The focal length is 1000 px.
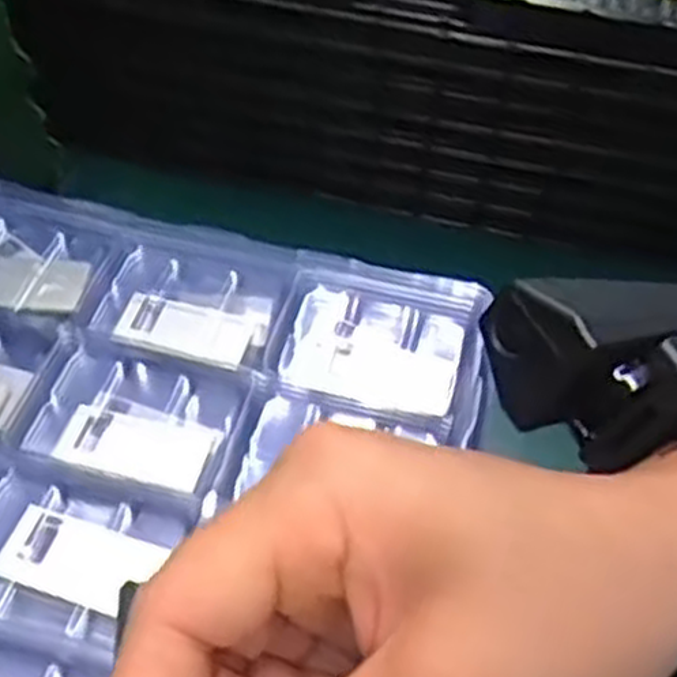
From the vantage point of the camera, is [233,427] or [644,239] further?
[644,239]

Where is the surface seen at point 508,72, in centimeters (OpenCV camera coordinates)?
(7.6, -11.8, 43.7)

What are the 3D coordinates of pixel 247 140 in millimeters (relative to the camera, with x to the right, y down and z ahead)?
(-46, -101, 507)

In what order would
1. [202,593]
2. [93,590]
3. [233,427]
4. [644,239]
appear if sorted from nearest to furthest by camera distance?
[202,593] → [93,590] → [233,427] → [644,239]

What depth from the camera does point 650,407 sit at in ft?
0.755

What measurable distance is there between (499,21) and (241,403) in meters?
0.212

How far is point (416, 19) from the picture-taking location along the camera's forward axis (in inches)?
16.91

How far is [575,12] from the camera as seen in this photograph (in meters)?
0.414

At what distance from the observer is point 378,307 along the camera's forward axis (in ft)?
1.126

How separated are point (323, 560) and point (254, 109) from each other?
1.145ft

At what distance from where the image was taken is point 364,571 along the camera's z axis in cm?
17.9

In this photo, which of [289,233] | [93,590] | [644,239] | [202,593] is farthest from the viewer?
[289,233]

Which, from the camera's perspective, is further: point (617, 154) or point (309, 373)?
point (617, 154)

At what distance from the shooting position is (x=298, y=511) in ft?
0.586

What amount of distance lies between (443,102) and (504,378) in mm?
250

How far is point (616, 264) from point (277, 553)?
1.227 ft

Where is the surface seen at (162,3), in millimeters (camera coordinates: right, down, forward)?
(-80, -153, 452)

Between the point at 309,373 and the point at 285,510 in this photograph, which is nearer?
the point at 285,510

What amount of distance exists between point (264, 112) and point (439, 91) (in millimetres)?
90

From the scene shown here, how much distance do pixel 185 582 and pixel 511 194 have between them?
352 millimetres

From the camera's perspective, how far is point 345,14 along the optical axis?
17.08 inches

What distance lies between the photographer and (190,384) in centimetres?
32.1

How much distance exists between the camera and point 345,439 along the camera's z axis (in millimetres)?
186
